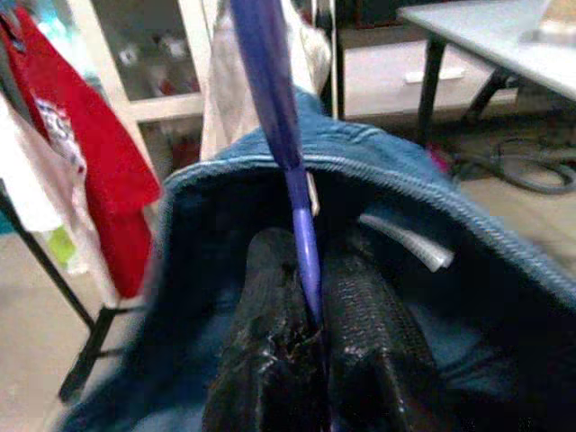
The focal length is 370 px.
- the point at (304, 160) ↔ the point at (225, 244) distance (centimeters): 4.0
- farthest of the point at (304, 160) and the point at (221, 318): point at (221, 318)
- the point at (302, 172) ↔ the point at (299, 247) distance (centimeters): 1.6
